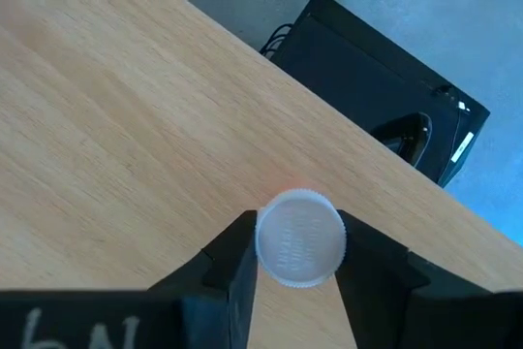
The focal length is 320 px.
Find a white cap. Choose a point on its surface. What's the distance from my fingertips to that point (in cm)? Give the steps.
Where the fingertips would meet: pixel (293, 228), depth ~ 10.9 cm
White cap: pixel (300, 227), depth ~ 8.9 cm
Forward = object depth - fingertip depth = 8.9 - 10.9 = -2.0 cm
Right of the fingertips ~ 0.0 cm
Down from the fingertips ~ -0.4 cm
Distance = sqrt(forward**2 + right**2 + down**2) = sqrt((-2.0)**2 + 0.0**2 + (-0.4)**2) = 2.0 cm
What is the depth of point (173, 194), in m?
0.152
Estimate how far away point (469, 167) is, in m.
1.089
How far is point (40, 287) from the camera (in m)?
0.152
